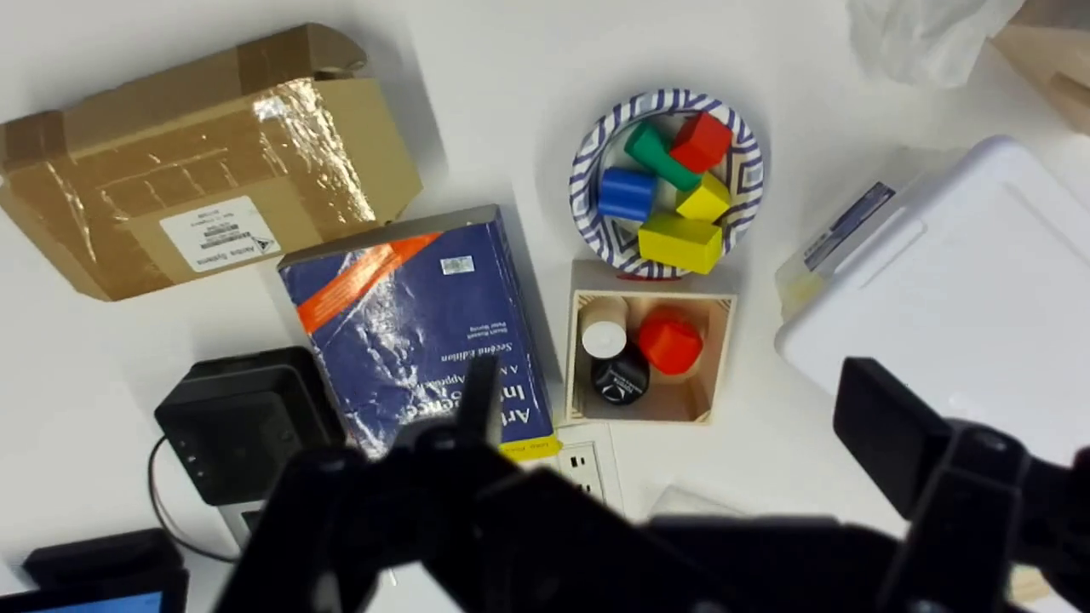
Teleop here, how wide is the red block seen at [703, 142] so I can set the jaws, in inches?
Probably around 1.6 in.
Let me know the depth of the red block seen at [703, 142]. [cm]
Depth: 46.2 cm.
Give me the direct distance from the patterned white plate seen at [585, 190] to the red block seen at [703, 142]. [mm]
About 97 mm, straight-line.
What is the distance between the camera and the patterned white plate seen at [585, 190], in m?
0.496 m from the camera.
